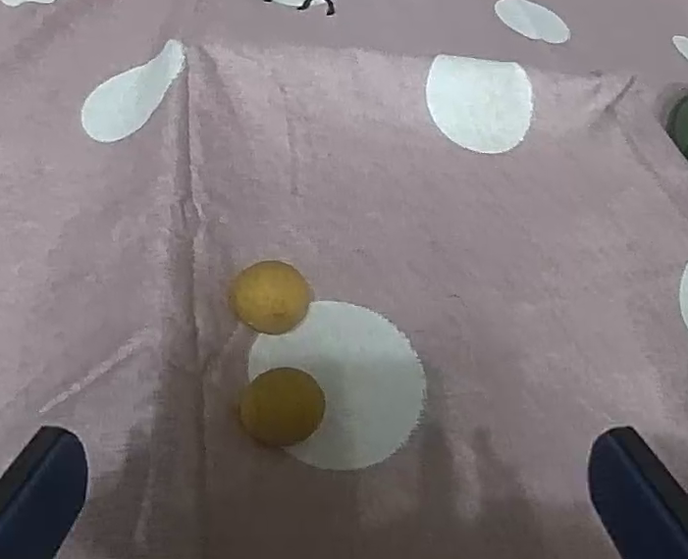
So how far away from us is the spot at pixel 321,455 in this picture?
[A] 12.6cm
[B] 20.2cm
B
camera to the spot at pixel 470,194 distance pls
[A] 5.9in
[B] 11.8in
B
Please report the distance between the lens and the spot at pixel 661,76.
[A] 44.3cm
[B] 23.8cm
A
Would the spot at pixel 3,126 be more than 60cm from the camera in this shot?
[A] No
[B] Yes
A
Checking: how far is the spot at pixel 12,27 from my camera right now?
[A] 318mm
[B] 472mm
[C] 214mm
A
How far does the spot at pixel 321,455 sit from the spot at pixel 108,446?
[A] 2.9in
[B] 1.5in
A
